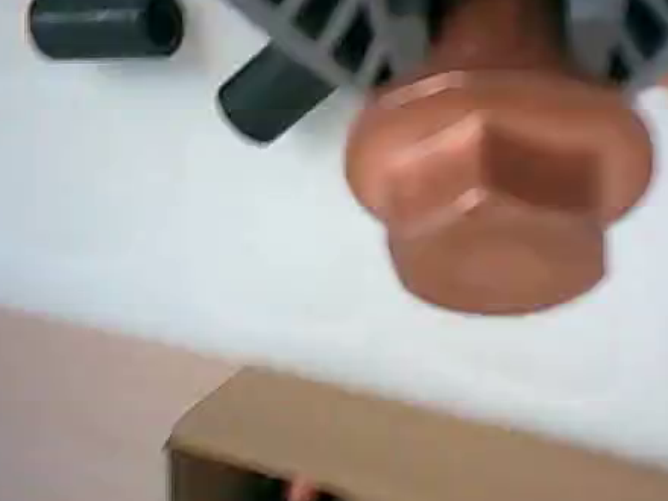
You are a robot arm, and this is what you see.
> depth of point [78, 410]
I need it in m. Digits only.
0.338
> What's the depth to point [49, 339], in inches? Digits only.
13.1
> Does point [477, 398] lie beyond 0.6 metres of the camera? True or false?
false
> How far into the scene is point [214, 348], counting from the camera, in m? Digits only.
0.321
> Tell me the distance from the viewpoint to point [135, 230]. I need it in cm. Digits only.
31.5
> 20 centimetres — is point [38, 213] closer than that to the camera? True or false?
false
